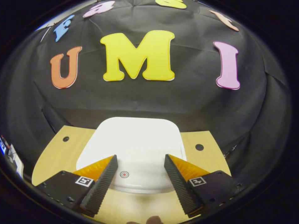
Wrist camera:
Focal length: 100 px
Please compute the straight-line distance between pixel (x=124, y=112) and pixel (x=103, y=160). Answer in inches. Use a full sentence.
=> distance from pixel (x=124, y=112) to pixel (x=103, y=160) is roughly 16.3 inches
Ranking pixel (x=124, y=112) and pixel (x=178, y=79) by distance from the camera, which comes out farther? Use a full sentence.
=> Out of pixel (x=124, y=112) and pixel (x=178, y=79), the one further from the camera is pixel (x=124, y=112).
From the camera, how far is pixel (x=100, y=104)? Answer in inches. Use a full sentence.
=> The distance between the lens and pixel (x=100, y=104) is 19.6 inches.
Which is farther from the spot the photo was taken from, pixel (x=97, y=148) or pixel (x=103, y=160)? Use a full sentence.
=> When pixel (x=97, y=148) and pixel (x=103, y=160) are compared by camera distance, the farther is pixel (x=97, y=148).
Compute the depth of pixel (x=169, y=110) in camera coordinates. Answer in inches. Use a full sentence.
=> Pixel (x=169, y=110) lies at roughly 19.5 inches from the camera.
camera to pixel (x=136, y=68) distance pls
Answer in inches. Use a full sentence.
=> The estimated depth of pixel (x=136, y=68) from the camera is 16.0 inches.
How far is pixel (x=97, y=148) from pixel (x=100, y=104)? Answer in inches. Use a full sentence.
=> The segment joining pixel (x=97, y=148) and pixel (x=100, y=104) has a length of 15.3 inches.
